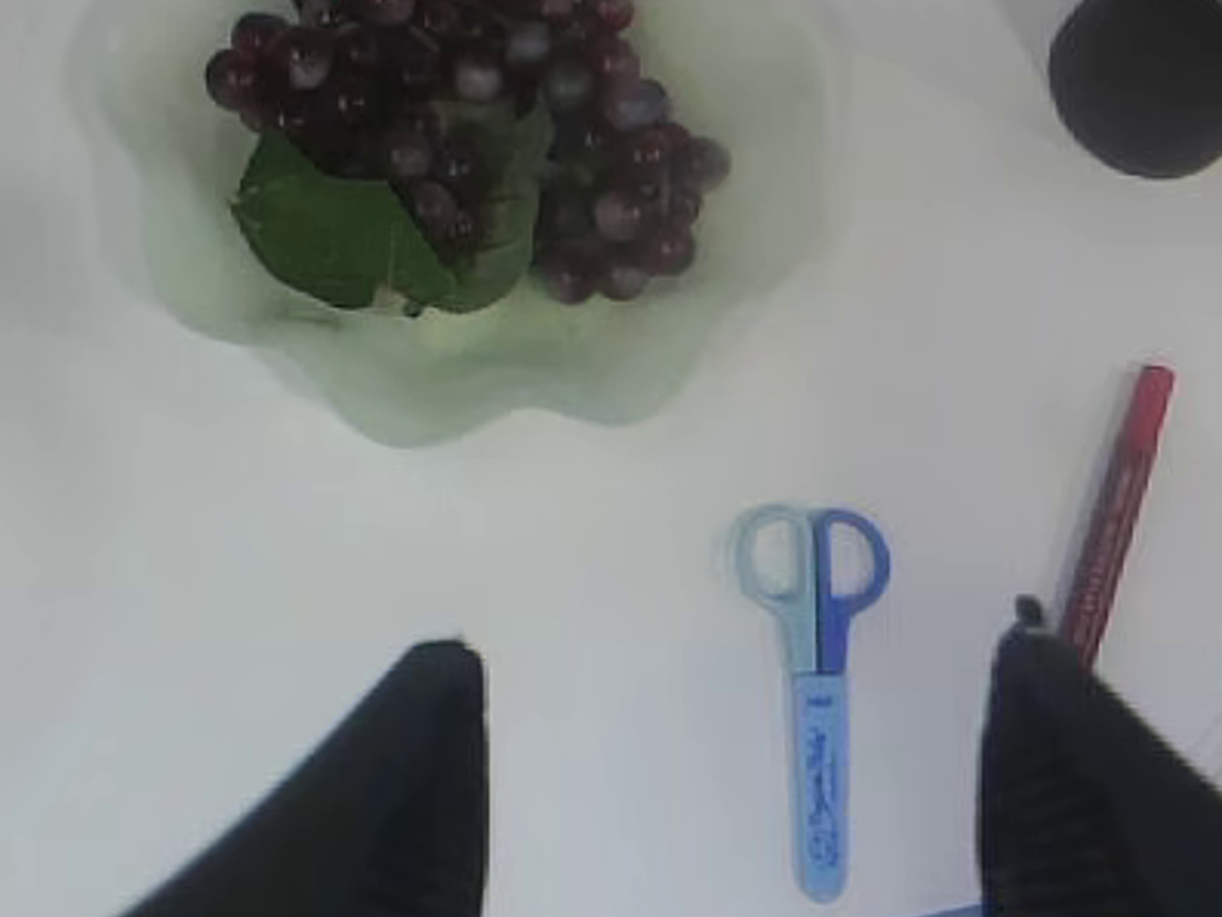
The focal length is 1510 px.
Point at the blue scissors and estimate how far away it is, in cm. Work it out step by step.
Position in the image: (814, 620)
Opposite edges: (811, 512), (811, 896)
Size in pixels = 896 - 512 = 384 px
Real size ≈ 12.1 cm
Distance from the camera = focal length * real size / size in pixels = 1510 * 12.1 / 384 = 47.6 cm
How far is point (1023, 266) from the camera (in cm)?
55.4
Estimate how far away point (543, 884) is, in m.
0.46
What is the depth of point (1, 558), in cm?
45.9
